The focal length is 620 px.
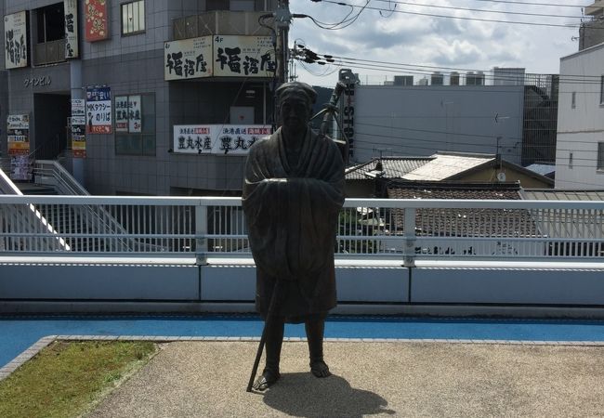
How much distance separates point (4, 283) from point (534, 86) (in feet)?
156

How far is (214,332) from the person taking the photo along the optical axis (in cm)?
680

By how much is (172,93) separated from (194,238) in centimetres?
1904

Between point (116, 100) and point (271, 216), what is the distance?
25.1 m

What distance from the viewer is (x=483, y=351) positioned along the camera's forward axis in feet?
19.6

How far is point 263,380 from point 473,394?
1672mm

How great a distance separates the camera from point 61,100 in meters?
34.8

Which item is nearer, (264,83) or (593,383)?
(593,383)

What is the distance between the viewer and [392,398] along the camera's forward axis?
4832 mm

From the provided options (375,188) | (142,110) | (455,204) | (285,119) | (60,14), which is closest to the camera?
(285,119)

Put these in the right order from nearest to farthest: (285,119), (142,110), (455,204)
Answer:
(285,119)
(455,204)
(142,110)

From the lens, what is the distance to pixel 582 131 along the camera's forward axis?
31.8 m

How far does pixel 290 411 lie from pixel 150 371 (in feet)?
4.82

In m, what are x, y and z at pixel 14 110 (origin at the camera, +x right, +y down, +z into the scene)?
(-16.06, -5.53, 34.81)

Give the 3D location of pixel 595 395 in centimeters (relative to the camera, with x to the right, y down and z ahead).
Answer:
(232, 148, 494)

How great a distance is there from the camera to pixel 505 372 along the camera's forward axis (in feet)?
17.7

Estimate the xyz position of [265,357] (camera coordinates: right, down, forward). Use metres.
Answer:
(-0.33, 1.35, 5.66)

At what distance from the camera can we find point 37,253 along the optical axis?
766cm

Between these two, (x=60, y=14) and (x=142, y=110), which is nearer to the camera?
(x=142, y=110)

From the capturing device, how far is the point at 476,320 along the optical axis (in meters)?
7.26

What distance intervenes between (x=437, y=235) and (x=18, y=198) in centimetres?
502

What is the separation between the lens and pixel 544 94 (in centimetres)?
4862

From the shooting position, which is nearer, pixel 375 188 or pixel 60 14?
pixel 375 188
